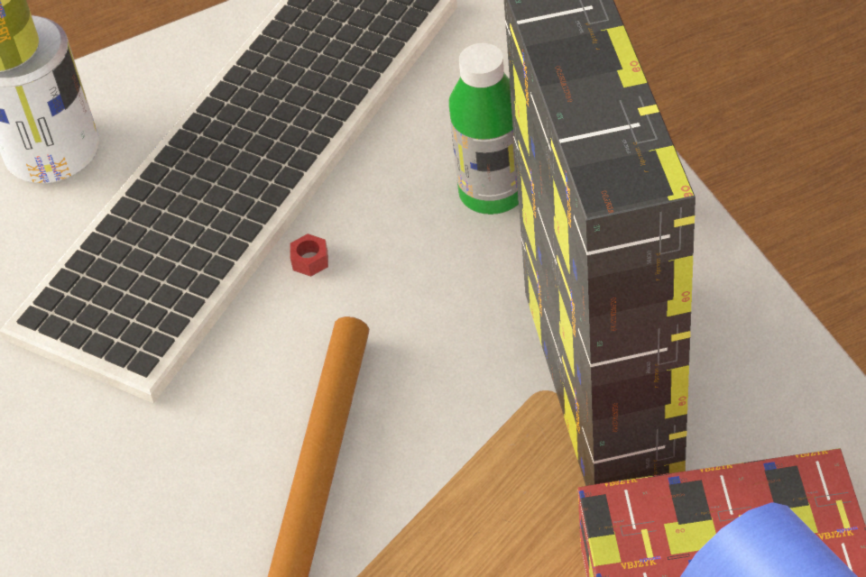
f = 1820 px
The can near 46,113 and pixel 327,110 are 0.7ft apart.
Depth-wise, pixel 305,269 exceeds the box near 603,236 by 1.1ft.
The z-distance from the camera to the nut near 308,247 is 4.3ft.
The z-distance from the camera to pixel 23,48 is 4.2ft.
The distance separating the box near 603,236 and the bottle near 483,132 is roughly 1.1ft.
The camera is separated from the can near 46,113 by 4.3ft.
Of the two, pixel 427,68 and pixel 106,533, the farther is pixel 427,68.
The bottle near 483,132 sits 4.1ft from the camera.
